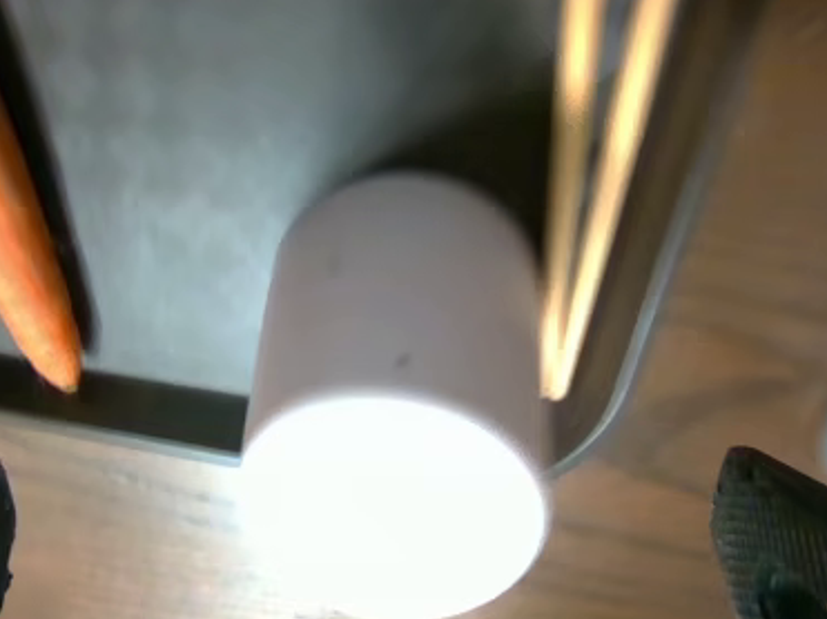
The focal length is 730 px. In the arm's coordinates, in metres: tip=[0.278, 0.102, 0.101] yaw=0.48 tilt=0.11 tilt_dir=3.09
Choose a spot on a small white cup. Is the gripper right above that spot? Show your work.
Small white cup: at (393, 437)
Where the gripper would land: (361, 398)
Gap right in the image ~ 0.005 m
Gap up in the image ~ -0.007 m
Image right, in the arm's axes = (cos(yaw), sin(yaw)) = (cos(0.48), sin(0.48)) = (0.887, 0.462)
Image up, in the arm's axes = (-sin(yaw), cos(yaw)) = (-0.462, 0.887)
Move = gap right * image right + gap up * image up = 0.005 * (0.887, 0.462) + (-0.007) * (-0.462, 0.887) = (0.008, -0.004) m
Target = tip + move = (0.278, 0.102) + (0.008, -0.004) = (0.286, 0.098) m
Distance to move = sqrt(0.008**2 + (-0.004)**2) = 0.009 m
Lined up (within 0.02 m)? 0.009 < 0.02, so yes
